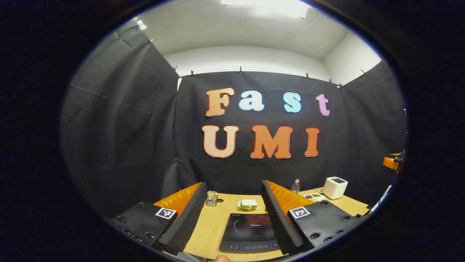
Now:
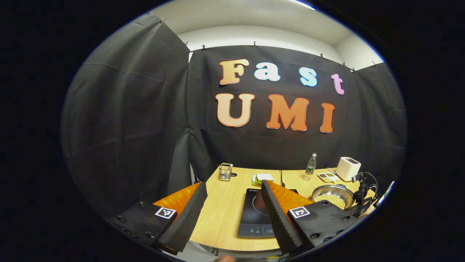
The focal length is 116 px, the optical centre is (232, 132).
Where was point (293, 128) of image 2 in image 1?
[277, 157]
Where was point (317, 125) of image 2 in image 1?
[302, 151]
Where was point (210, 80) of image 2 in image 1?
[197, 110]
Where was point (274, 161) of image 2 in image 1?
[258, 188]
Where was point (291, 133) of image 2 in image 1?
[275, 161]
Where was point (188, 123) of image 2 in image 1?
[177, 153]
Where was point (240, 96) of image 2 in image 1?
[225, 128]
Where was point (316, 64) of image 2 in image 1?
[301, 87]
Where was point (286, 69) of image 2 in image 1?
[270, 96]
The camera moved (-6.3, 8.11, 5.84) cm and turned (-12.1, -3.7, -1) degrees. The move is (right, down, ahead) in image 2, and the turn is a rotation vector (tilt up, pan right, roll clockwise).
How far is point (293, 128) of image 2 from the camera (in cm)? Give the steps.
Same point in image 1: (277, 157)
Lens distortion: too large to triangulate
Depth ≈ 87.4 cm
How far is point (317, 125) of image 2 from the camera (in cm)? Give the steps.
Same point in image 1: (302, 151)
Lens distortion: too large to triangulate
Depth ≈ 82.9 cm
